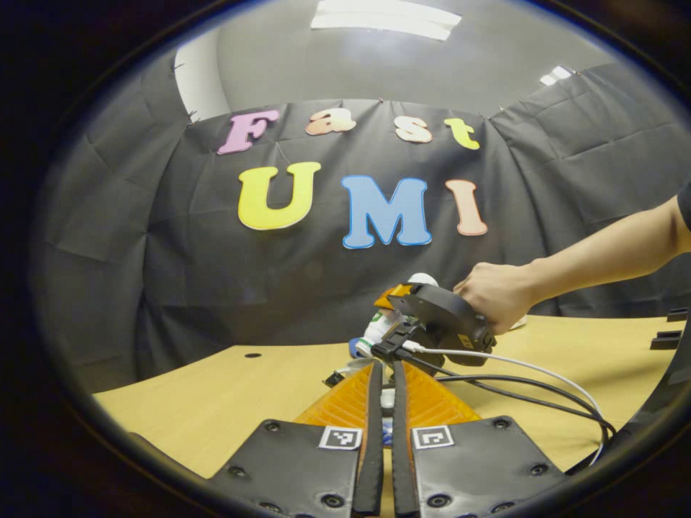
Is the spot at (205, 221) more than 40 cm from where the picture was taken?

yes

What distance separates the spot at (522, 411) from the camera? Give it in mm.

That's 174 mm.

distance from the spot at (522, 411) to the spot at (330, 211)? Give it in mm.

About 869 mm apart.

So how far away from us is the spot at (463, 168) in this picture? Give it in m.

The camera is 0.930 m from the spot at (463, 168).

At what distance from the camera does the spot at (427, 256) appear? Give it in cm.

Looks like 86.3 cm.

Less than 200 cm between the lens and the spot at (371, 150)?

yes

